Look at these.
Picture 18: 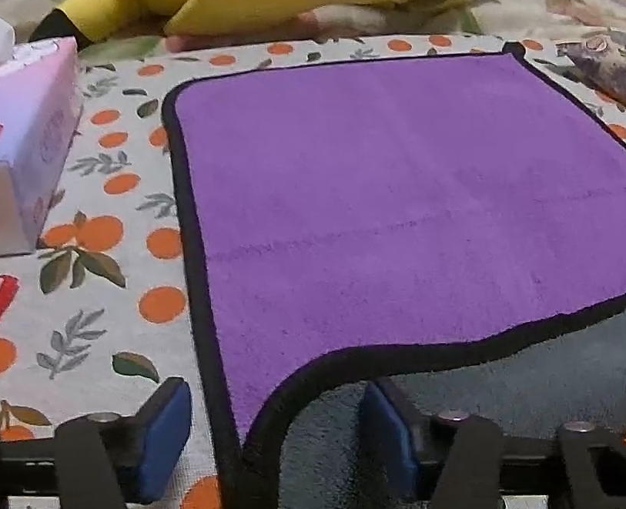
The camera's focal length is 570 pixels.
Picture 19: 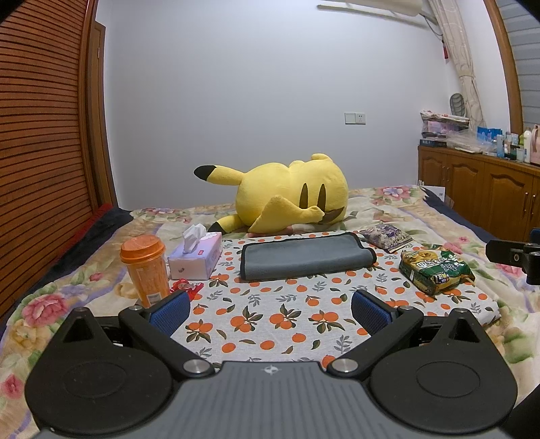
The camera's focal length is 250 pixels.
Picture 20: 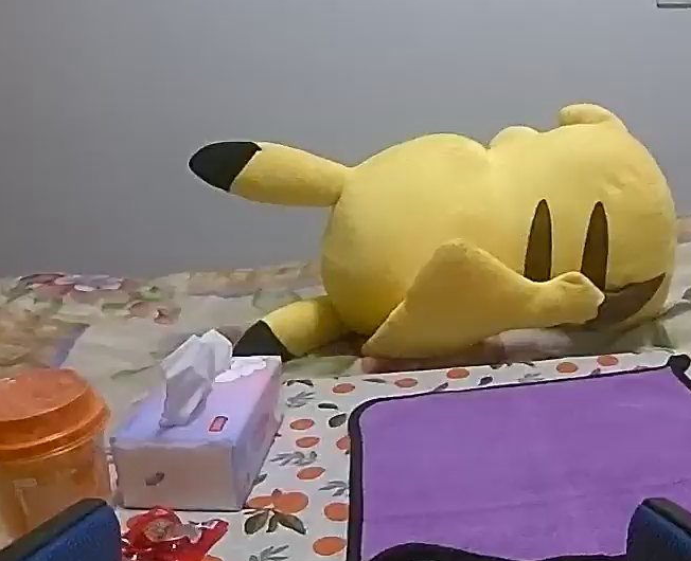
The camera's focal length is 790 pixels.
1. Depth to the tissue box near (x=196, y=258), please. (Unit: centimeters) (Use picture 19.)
Around 51.7 cm
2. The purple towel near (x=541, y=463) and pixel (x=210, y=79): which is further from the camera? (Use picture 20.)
Pixel (x=210, y=79)
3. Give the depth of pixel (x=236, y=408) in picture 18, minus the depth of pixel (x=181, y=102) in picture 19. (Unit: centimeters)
-142.3 cm
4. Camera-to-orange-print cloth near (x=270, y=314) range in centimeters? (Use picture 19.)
Around 41.3 cm
